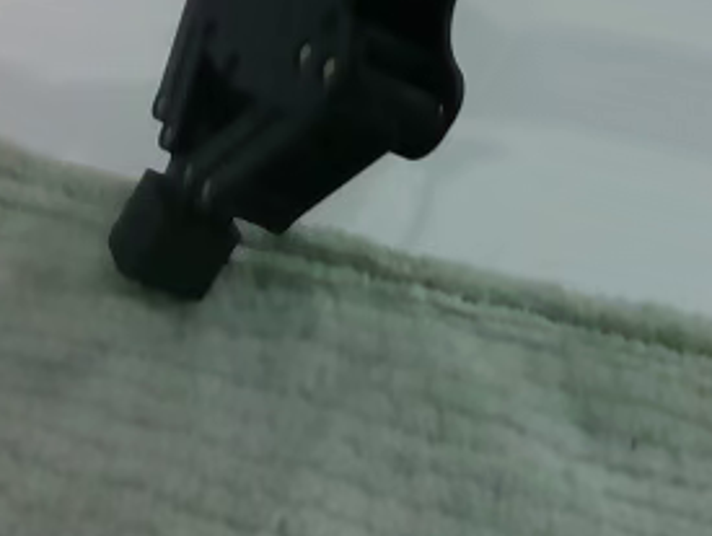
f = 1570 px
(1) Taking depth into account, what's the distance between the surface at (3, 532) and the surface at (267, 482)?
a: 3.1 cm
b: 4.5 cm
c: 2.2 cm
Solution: b
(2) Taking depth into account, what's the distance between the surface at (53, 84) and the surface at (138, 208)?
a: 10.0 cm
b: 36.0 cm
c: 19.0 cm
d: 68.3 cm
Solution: a
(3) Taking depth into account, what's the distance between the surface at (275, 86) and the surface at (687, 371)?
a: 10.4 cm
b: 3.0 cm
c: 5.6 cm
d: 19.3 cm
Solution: a
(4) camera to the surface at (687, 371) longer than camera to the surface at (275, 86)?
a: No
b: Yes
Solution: b
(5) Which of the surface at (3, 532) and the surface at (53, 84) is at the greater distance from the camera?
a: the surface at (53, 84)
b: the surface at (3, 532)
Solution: a
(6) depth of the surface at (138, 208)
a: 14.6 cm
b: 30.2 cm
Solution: b
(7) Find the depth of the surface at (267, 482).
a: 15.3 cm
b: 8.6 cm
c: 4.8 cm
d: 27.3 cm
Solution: d
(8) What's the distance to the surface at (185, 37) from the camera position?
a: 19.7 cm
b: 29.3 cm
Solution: b
